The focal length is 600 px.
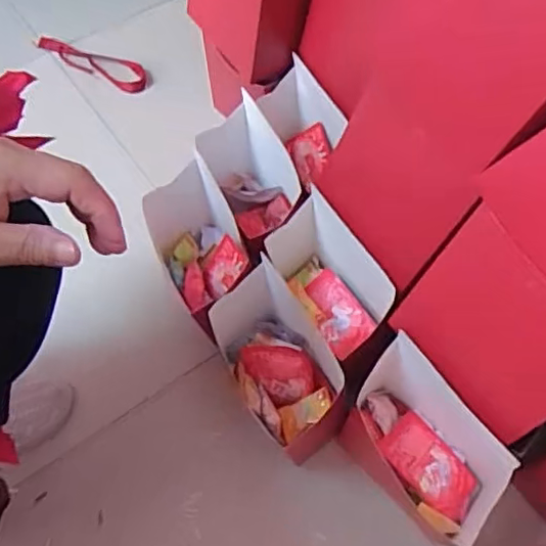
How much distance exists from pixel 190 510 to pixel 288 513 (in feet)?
0.356

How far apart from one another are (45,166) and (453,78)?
373 millimetres

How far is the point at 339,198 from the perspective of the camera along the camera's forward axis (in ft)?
2.211

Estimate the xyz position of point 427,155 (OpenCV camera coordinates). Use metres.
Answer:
(0.151, -0.114, 0.584)

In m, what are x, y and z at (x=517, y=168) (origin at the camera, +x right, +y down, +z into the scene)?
(0.172, -0.074, 0.422)

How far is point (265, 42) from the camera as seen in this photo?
28.46 inches

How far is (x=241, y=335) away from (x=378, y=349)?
19.6cm

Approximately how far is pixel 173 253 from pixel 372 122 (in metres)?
0.298

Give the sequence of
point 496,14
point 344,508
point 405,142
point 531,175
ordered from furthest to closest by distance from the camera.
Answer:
point 344,508 → point 405,142 → point 496,14 → point 531,175

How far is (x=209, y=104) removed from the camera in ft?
3.498

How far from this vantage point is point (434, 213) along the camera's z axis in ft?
1.950

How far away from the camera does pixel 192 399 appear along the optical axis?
71.8 centimetres

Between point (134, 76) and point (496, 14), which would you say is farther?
point (134, 76)

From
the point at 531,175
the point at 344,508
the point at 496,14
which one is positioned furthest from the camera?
the point at 344,508

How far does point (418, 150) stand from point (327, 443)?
0.340 meters

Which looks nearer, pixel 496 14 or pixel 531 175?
pixel 531 175

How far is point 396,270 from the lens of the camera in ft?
2.073

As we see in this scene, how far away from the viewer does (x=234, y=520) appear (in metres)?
0.663

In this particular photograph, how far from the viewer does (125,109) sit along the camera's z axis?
1054 millimetres

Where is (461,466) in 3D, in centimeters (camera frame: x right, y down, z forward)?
(20.1, 20.7, 64.5)

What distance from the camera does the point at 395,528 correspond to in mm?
644

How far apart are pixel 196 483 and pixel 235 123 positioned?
0.424 meters

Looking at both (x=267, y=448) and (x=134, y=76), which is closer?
(x=267, y=448)
